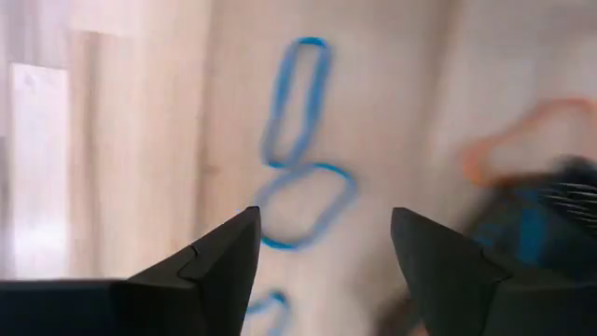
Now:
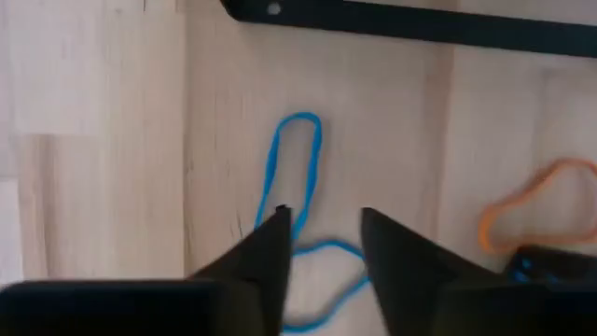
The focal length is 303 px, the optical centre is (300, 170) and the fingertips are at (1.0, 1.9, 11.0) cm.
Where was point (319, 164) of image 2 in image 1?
[322, 89]
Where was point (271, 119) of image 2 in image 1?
[284, 43]
